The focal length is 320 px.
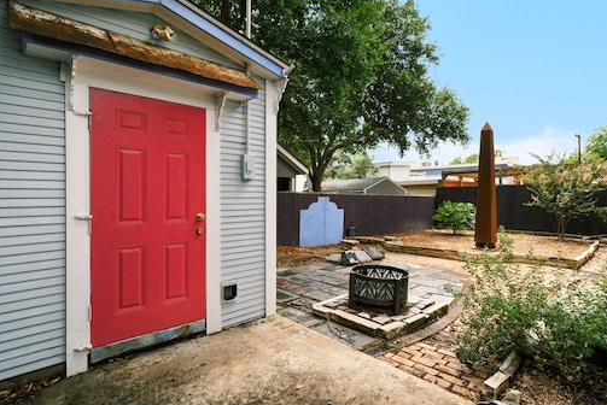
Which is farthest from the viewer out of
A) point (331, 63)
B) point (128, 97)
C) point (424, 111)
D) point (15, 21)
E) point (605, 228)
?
point (424, 111)

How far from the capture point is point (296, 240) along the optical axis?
9.05 metres

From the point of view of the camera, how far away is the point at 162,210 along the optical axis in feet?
10.0

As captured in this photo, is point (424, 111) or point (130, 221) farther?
point (424, 111)

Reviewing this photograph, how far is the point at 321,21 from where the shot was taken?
7.65 m

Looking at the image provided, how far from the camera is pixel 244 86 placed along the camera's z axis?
3238mm

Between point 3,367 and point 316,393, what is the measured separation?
2.21 metres

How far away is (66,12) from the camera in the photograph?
263 cm

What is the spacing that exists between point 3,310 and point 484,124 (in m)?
8.59

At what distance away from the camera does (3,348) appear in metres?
2.46

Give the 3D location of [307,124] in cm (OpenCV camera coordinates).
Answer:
(16, -257, 1050)

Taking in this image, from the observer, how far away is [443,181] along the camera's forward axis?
1597 centimetres

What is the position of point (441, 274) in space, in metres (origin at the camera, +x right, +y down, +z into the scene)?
(2.62, 1.35, 5.99)

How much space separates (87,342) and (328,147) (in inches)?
525

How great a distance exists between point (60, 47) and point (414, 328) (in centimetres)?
402

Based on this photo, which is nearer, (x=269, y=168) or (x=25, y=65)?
(x=25, y=65)

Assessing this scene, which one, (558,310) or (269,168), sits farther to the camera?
(269,168)

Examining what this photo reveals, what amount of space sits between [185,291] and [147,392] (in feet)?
3.03

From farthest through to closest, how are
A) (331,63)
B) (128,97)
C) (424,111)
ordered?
(424,111)
(331,63)
(128,97)

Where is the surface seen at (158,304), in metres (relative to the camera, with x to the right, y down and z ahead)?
(-1.30, 0.92, 3.08)

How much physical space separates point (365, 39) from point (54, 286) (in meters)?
8.25

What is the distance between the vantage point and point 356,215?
1069cm

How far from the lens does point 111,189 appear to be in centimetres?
281
